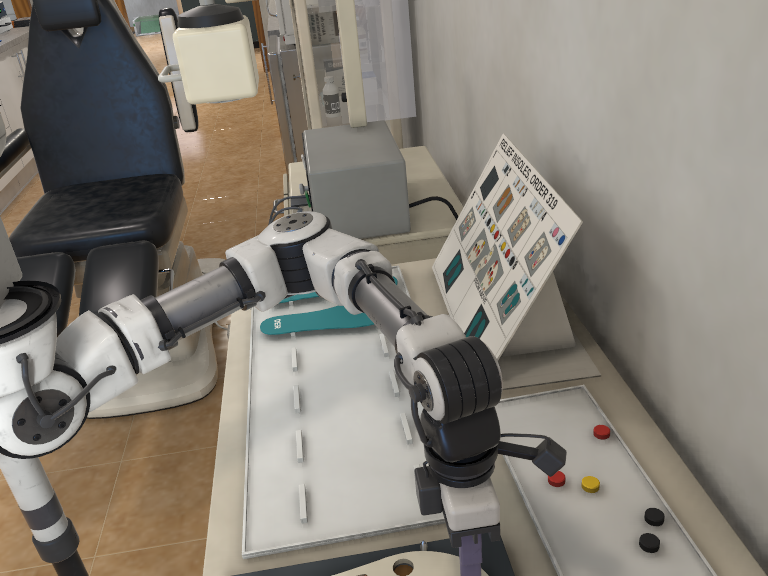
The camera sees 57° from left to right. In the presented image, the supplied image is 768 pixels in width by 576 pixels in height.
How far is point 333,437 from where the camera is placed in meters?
1.019

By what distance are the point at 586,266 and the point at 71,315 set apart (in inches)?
100.39

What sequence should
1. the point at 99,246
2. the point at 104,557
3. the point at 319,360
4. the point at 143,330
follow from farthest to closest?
the point at 99,246, the point at 104,557, the point at 319,360, the point at 143,330

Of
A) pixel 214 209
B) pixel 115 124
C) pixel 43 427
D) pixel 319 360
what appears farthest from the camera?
pixel 214 209

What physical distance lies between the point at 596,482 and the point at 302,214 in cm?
50.0

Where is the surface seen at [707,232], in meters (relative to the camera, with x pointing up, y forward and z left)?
(0.063, 0.816, -0.370)

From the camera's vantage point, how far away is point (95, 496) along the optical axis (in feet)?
6.924

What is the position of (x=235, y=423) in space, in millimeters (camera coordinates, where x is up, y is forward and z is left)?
(-204, 1075, 223)

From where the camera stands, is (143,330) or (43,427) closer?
(43,427)

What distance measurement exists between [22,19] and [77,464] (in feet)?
13.917

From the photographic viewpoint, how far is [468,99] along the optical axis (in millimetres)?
1911

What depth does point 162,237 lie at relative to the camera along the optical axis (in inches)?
88.79

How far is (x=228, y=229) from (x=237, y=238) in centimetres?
14.6

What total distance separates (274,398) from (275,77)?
2.759m

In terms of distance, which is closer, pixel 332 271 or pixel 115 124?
pixel 332 271

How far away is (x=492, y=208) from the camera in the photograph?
126.0 cm

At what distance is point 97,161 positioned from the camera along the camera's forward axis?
2.601m

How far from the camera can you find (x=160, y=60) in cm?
844.2

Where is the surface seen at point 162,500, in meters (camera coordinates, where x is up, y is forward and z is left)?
(-0.616, 2.071, 0.642)

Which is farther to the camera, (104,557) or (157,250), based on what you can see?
(157,250)

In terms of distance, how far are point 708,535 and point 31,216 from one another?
87.64 inches

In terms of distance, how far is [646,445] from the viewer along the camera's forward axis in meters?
0.954

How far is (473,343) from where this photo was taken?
0.630 metres
